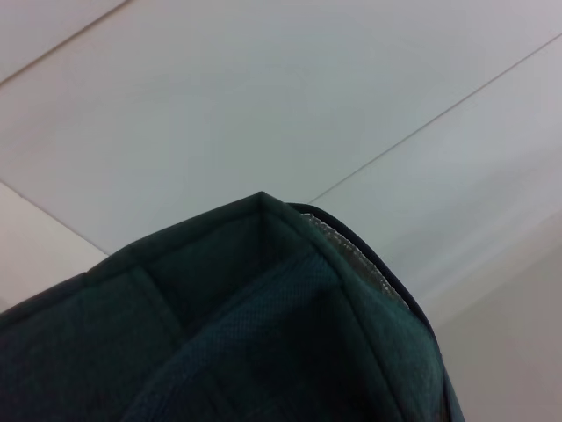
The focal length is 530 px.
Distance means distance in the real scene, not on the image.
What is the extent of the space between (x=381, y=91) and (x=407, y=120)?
8.2cm

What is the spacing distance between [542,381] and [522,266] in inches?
12.80

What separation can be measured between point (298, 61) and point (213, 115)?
91 millimetres

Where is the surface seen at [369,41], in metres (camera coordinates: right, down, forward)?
(0.090, -0.165, 0.517)

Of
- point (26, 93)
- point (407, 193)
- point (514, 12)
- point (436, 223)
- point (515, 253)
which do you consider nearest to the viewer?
point (26, 93)

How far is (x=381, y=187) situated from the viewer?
753mm

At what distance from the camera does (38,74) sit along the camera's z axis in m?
0.380

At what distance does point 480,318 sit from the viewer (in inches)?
62.23

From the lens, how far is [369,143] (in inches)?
25.73

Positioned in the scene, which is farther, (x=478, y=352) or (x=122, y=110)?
(x=478, y=352)

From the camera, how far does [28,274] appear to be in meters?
0.528

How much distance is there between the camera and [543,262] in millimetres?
1579

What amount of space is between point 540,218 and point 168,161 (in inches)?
39.87

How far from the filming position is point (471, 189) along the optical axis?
3.002 feet

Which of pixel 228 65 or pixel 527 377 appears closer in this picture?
pixel 228 65

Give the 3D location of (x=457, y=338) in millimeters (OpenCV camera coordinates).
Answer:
(536, 368, 1583)

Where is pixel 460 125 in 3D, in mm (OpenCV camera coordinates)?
(250, -119, 727)

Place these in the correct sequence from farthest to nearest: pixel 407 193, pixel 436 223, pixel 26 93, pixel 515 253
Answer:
pixel 515 253
pixel 436 223
pixel 407 193
pixel 26 93

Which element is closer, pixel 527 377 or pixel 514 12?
pixel 514 12

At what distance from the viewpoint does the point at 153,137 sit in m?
0.476

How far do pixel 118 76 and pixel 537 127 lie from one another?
0.693 meters

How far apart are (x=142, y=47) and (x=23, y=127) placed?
10.9 centimetres

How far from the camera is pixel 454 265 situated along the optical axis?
1.190 meters
